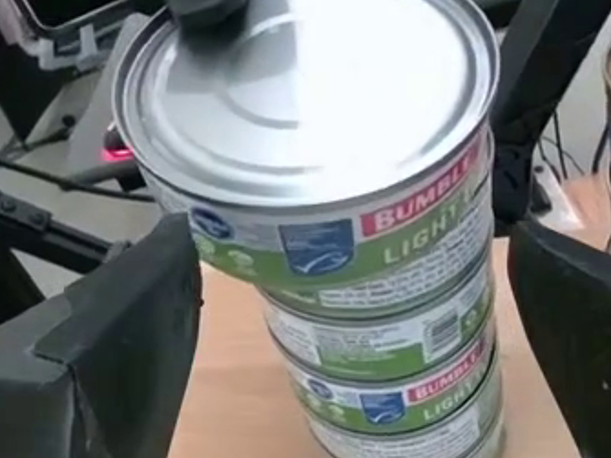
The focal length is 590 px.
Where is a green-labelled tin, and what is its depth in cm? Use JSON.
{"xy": [383, 349], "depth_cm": 17.5}
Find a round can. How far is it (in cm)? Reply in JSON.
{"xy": [310, 141], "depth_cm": 12.4}
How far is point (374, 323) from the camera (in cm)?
16.7
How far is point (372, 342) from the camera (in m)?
0.17
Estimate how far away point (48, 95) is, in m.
2.90
